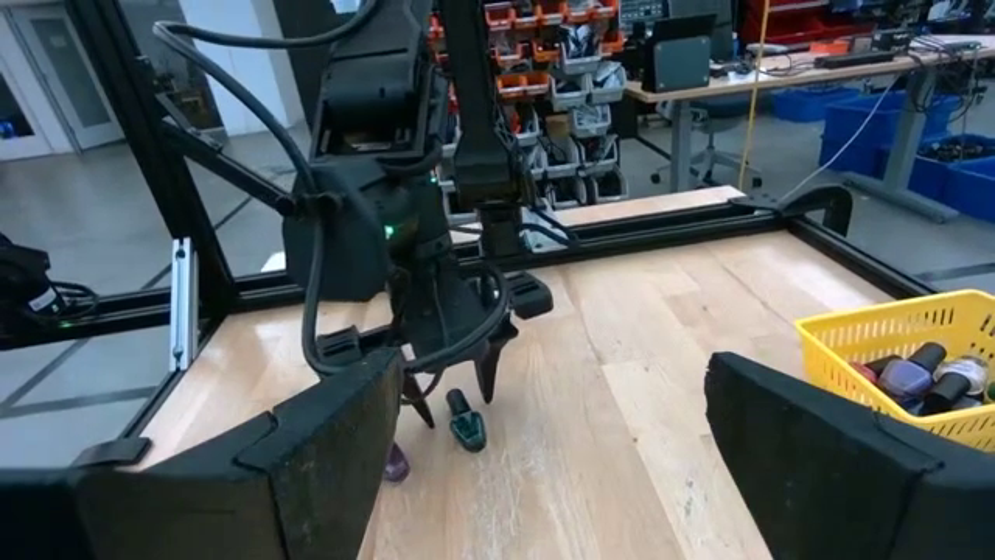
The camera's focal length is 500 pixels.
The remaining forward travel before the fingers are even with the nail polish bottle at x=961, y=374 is 20.0 cm.
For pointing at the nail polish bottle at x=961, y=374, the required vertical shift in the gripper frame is down.
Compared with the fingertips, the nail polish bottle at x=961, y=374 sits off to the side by 30.5 cm to the right.
